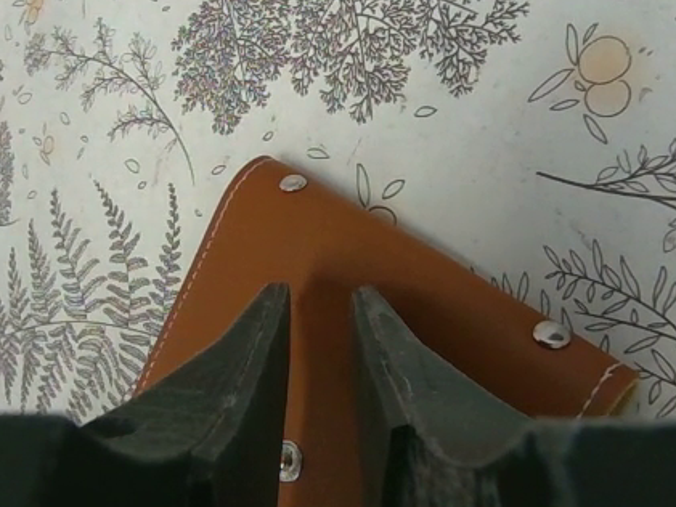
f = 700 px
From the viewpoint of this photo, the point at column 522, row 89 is 5.8 inches away.
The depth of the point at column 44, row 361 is 10.2 inches.
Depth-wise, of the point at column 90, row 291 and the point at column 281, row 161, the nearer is the point at column 281, row 161.
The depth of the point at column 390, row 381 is 3.7 inches.
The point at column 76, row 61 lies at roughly 10.2 inches from the camera.
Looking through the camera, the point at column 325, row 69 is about 7.1 inches away.
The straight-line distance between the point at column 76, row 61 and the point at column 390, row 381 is 8.6 inches.
